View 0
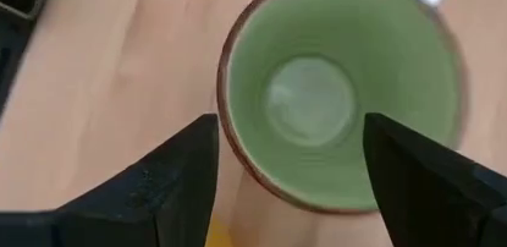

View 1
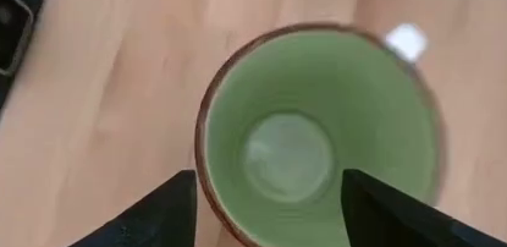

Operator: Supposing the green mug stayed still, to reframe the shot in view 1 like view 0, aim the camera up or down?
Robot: down
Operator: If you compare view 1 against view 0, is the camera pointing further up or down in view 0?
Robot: down
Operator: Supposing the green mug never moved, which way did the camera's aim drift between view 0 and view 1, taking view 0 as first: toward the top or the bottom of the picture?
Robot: the top
